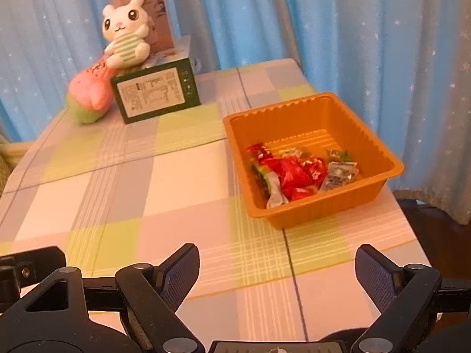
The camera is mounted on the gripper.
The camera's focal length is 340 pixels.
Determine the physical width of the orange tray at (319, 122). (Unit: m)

0.216 m

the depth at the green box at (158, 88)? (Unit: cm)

75.4 cm from the camera.

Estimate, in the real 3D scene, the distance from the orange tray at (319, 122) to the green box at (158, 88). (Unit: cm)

Just about 39.7 cm.

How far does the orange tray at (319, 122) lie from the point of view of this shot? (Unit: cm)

64.3 cm from the camera.

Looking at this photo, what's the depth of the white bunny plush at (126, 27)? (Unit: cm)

Depth: 69.3 cm.

